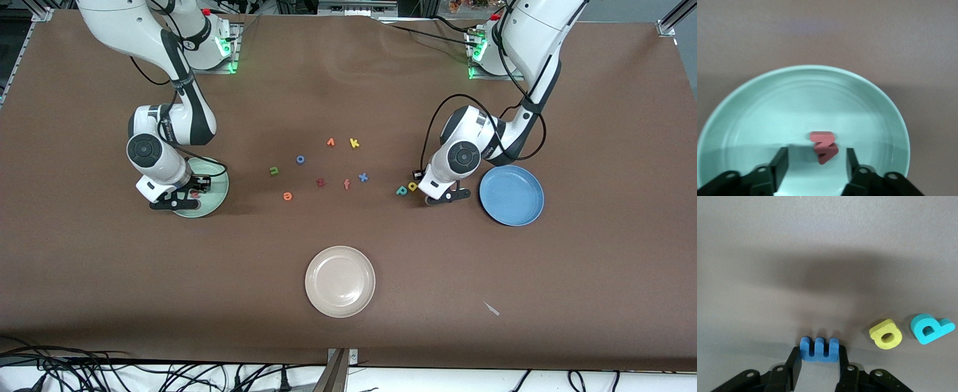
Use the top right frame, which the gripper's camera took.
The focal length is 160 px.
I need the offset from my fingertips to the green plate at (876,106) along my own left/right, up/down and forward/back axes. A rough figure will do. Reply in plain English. Along the gripper's own axes, the green plate at (876,106) is offset from the fingertips by 0.06 m right, 0.05 m up and 0.00 m back.
